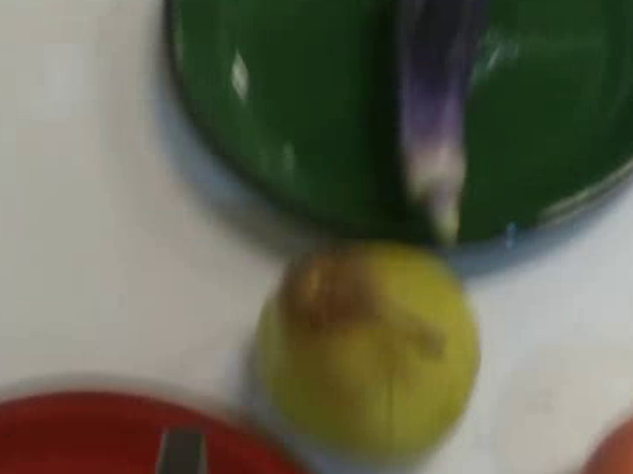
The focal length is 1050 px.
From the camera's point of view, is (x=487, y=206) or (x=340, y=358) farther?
(x=487, y=206)

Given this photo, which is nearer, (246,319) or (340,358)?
(340,358)

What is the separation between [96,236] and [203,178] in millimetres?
51

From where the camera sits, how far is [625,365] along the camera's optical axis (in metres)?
0.403

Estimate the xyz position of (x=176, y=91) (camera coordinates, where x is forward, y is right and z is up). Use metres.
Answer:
(0.424, -0.056, 0.059)

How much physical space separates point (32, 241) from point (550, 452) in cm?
22.2

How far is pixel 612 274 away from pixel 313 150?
12.7 centimetres

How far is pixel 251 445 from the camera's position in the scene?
367mm

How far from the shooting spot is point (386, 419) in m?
0.338

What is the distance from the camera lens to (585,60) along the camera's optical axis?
0.448 m

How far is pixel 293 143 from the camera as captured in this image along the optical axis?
0.438 meters

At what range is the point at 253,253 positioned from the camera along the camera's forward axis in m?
0.428

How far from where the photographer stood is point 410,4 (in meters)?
0.433

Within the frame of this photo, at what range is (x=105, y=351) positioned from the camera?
415mm

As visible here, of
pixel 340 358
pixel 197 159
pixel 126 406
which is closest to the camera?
pixel 340 358

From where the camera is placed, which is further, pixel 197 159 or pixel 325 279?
pixel 197 159

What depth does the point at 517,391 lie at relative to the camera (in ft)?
1.316

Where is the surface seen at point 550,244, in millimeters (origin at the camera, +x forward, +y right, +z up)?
(423, 91, -3)

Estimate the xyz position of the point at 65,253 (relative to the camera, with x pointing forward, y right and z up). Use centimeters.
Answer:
(43.2, -10.4, -0.7)

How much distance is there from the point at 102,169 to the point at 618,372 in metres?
0.222

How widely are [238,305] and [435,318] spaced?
0.102 meters

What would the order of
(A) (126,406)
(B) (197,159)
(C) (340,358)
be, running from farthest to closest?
(B) (197,159) > (A) (126,406) > (C) (340,358)

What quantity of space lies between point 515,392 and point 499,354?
0.016 meters
